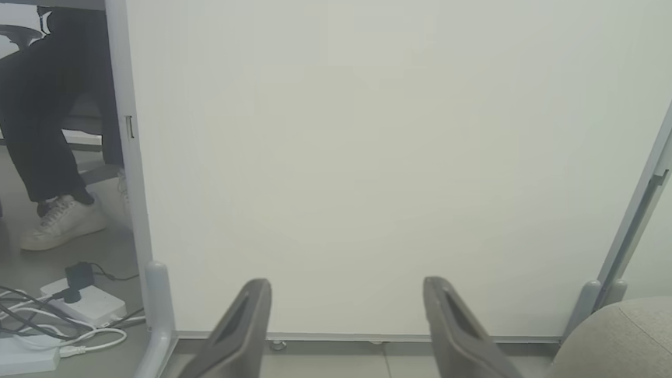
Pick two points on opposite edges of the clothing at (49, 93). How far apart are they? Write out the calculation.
True size ≈ 45.3 cm
Opposite edges: (43, 38), (62, 194)
Size in the image = sqrt((62 - 43)^2 + (194 - 38)^2) = 157 px
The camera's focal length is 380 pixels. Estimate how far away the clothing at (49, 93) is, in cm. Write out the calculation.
Depth = focal length * true size / size in the image = 380 * 45.3 / 157 = 109.6 cm
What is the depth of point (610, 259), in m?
0.84
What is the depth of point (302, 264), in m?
0.74
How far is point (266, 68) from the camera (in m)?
0.58
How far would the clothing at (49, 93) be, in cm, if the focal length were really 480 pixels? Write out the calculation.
Depth = focal length * true size / size in the image = 480 * 45.3 / 157 = 138.5 cm
